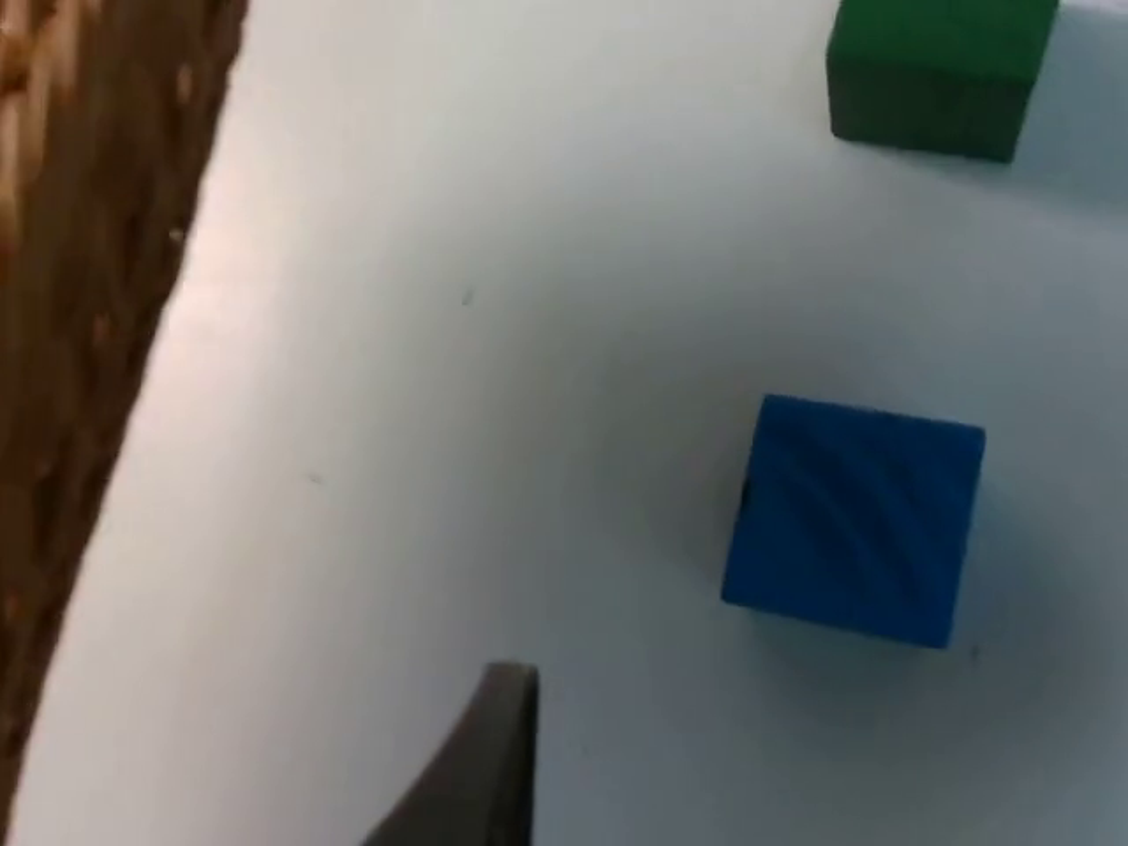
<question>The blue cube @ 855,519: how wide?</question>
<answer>4.8 cm</answer>
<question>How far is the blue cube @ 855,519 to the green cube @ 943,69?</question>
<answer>11.0 cm</answer>
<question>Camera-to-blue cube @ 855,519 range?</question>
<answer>23.7 cm</answer>
